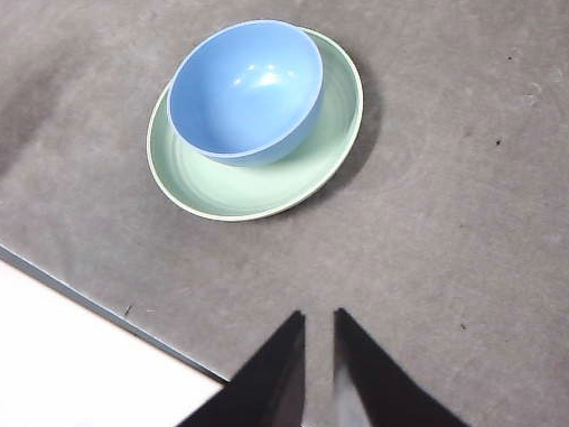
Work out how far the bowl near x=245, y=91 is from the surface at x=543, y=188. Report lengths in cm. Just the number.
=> 26.7
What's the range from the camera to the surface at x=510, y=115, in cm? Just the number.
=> 39.3
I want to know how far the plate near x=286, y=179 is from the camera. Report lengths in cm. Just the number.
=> 42.4
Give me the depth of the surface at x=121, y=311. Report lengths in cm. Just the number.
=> 43.4
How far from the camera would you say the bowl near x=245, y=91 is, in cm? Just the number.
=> 46.7
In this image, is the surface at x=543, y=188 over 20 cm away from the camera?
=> yes
